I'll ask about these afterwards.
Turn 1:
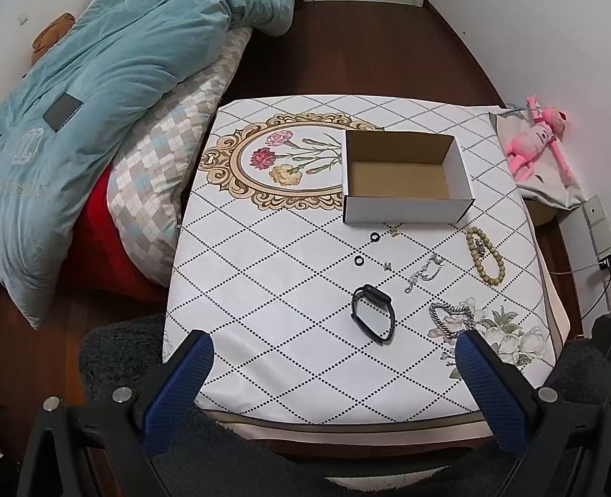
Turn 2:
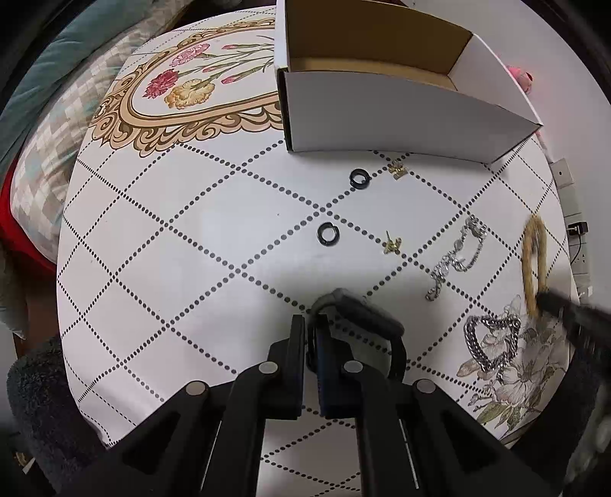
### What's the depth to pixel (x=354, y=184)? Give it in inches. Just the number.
5.9

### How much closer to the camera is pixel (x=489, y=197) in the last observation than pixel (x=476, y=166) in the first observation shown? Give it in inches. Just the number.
11.4

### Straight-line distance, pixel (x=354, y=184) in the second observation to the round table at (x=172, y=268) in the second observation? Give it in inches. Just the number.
5.3

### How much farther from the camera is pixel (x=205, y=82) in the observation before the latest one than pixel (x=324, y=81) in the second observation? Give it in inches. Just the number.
18.7

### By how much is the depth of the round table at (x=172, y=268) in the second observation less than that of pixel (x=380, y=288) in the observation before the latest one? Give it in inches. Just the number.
9.3

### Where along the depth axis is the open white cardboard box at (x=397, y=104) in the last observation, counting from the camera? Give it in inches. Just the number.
4.4

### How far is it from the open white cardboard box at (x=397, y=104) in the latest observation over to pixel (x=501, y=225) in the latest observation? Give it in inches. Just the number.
5.4

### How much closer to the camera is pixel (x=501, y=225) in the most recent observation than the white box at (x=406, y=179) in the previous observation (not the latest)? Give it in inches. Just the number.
11.3

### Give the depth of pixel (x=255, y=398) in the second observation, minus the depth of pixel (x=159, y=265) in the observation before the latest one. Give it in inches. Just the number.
-16.9

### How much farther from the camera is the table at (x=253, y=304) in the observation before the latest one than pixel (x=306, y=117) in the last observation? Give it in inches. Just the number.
10.2

